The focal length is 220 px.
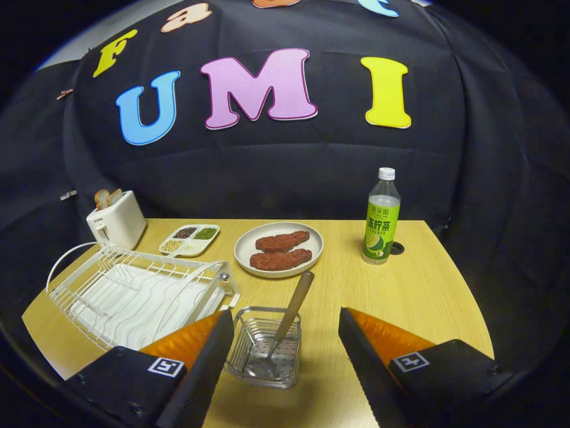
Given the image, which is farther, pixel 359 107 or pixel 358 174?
pixel 358 174

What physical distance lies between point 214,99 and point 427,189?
75.5cm

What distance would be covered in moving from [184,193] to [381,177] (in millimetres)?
648

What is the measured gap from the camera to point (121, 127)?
1.968ft

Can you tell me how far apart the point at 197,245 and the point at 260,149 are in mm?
359

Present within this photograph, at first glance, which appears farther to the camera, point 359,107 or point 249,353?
point 359,107

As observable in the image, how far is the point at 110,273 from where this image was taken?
0.42 m

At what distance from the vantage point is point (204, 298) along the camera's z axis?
0.26 meters

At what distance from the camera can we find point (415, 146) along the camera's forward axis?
0.55 meters

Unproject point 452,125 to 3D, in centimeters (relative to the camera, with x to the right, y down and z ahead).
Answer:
(54.7, -34.9, 48.5)

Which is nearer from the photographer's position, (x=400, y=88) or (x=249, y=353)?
(x=249, y=353)

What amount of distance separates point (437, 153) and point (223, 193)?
726mm

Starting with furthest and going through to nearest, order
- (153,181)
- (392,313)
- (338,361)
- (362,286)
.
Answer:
(153,181)
(362,286)
(392,313)
(338,361)

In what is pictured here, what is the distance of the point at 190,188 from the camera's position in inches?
27.63

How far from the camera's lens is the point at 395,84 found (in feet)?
1.52

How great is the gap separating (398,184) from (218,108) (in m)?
0.62

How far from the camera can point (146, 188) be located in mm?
728

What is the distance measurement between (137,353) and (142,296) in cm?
38.0

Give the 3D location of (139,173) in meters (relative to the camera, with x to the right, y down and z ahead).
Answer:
(-0.571, -0.193, 0.697)

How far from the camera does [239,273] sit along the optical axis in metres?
0.41

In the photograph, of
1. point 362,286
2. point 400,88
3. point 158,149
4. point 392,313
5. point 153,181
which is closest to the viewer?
point 392,313

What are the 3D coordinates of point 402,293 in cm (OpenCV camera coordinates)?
(19.9, 15.0, 30.1)

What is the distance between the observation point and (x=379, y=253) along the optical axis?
1.219 ft
